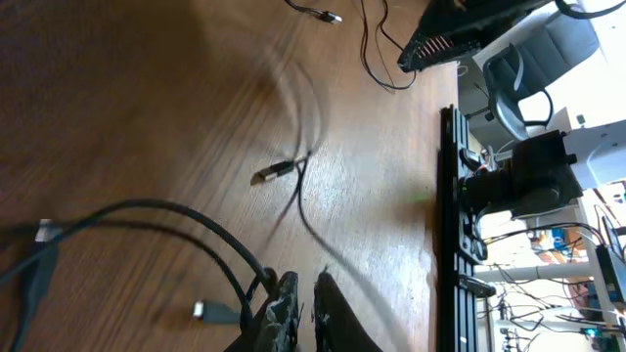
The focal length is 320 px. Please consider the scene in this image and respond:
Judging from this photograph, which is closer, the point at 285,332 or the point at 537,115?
the point at 285,332

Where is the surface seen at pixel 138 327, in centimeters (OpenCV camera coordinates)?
(-10.7, 9.2, 19.2)

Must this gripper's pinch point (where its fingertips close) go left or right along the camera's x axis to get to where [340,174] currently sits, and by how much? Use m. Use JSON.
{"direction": "right", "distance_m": 0.031}

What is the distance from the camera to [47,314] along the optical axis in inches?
6.58

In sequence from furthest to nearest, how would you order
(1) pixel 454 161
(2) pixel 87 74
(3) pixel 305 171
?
(1) pixel 454 161 → (3) pixel 305 171 → (2) pixel 87 74

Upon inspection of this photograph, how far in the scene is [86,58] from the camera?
0.709ft

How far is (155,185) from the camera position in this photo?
0.22 m

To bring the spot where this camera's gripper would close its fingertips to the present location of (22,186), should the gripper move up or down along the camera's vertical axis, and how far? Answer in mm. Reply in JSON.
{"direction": "up", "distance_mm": 28}

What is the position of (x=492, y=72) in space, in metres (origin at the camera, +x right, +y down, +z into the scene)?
(1.267, -0.736, 2.231)

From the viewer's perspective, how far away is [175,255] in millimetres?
218

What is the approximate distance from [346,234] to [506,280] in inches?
59.58

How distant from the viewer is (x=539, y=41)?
82.66 inches

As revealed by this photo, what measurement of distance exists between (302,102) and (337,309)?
302 millimetres

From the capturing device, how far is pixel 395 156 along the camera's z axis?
17.59 inches

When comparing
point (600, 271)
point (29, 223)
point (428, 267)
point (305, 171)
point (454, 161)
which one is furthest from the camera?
point (600, 271)

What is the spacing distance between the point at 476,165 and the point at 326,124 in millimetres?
324

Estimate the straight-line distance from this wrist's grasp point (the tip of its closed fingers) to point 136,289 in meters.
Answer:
0.15

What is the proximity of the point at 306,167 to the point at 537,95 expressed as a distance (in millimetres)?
2716

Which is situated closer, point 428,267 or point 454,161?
point 428,267

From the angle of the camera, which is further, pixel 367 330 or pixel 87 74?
pixel 367 330

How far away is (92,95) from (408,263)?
361mm

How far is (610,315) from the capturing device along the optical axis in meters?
1.05

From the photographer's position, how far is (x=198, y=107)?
0.26 meters

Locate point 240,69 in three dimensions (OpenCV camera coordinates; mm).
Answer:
(-70, -102, 304)

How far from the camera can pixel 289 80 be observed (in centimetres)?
34.6

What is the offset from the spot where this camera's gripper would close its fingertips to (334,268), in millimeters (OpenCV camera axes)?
(21, 56, 215)

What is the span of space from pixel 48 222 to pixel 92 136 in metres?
0.06
